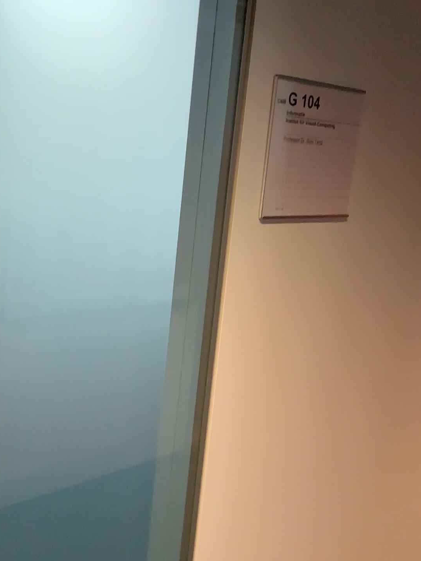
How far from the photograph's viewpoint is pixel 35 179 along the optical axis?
32.1 inches

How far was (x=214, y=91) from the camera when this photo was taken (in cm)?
88

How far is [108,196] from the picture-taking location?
0.89 meters

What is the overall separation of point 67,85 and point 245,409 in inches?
22.7

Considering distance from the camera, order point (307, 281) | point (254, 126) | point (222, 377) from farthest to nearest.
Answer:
point (307, 281)
point (222, 377)
point (254, 126)

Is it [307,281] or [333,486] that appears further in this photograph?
[333,486]

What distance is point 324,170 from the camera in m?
1.01

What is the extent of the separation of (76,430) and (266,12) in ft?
2.21

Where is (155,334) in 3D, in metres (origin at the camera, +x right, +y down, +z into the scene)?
(-0.09, 0.09, 1.01)

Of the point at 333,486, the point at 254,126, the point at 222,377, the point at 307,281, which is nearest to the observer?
the point at 254,126

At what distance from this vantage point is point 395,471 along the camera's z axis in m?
1.42

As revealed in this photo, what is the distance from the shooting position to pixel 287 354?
3.52 feet

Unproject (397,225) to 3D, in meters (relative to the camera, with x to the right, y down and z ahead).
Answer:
(0.37, -0.11, 1.20)

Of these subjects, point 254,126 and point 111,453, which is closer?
point 254,126

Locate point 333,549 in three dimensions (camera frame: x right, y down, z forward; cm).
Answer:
(26, 56, 132)

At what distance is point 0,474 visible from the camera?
0.89 meters

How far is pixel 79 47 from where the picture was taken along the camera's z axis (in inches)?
31.7

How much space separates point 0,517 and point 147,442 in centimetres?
25

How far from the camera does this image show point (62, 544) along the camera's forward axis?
3.20 ft

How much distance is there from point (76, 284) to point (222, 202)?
0.24m

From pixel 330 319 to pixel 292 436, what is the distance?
8.7 inches

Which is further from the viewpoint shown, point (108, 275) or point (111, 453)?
point (111, 453)

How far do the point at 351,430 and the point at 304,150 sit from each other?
1.97 ft
